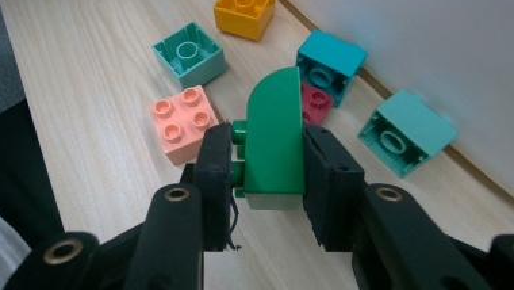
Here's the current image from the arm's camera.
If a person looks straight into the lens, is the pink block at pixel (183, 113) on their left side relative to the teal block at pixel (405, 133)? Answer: no
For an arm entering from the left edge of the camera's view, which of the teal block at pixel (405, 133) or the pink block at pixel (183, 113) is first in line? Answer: the pink block
